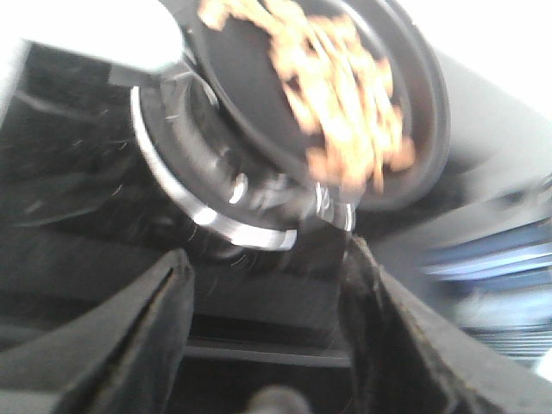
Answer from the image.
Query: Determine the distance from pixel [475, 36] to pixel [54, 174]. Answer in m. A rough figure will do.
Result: Roughly 0.50 meters in a straight line.
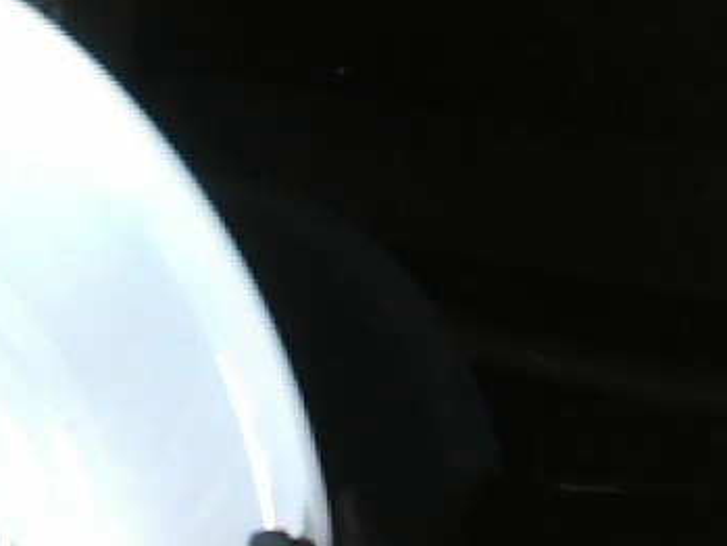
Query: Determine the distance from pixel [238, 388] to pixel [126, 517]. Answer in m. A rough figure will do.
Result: Roughly 0.03 meters in a straight line.
